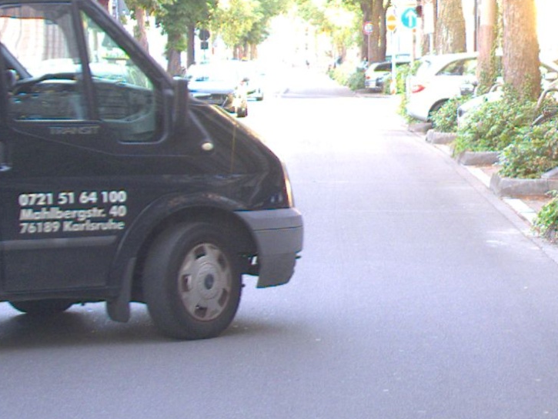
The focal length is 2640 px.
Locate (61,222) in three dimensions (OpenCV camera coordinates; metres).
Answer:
(-1.12, 0.07, 13.75)

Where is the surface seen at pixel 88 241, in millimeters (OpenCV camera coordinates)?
(-989, 162, 13804)

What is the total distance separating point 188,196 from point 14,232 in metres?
1.03

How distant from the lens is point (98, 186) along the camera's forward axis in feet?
45.4

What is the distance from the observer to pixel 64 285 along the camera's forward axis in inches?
543

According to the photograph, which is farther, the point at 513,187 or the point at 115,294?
the point at 513,187

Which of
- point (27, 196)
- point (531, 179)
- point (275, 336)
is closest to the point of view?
point (27, 196)

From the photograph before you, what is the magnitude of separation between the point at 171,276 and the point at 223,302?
1.36 ft

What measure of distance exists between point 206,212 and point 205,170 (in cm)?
23

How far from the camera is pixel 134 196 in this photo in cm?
1400

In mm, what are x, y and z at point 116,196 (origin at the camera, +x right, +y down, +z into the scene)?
(-848, -71, 13892)

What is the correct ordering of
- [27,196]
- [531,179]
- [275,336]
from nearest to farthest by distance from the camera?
[27,196]
[275,336]
[531,179]

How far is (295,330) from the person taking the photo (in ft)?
49.9

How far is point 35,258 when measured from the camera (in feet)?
44.8

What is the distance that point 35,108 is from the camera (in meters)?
13.6

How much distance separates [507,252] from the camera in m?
20.9

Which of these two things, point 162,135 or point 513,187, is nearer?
point 162,135

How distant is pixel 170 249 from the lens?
14409 millimetres

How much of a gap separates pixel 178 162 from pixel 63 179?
2.13ft

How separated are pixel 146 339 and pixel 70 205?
1231 millimetres

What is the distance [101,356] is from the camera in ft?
45.5

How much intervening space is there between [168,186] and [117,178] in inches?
13.6
